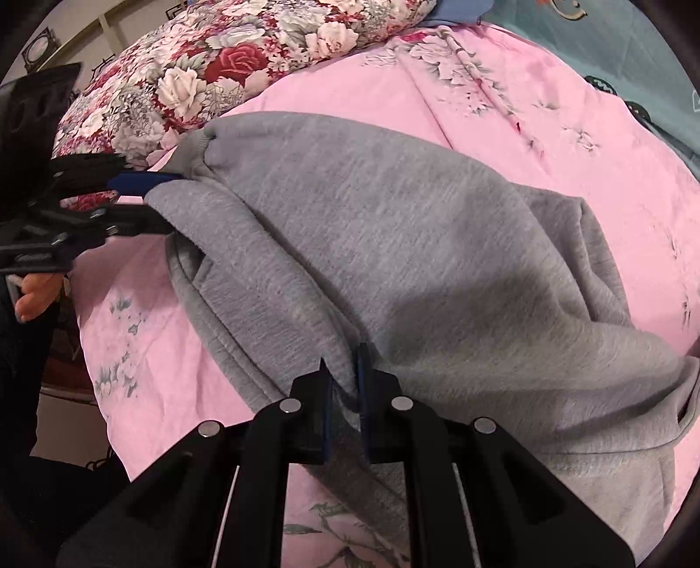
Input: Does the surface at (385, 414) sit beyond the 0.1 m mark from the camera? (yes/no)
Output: no
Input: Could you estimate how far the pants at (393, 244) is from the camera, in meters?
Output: 0.13 m
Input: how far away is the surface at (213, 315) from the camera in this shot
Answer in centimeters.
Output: 14 cm
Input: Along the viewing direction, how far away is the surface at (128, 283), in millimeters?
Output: 168 mm
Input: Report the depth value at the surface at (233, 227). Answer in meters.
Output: 0.13 m
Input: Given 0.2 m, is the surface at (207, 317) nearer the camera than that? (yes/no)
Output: yes
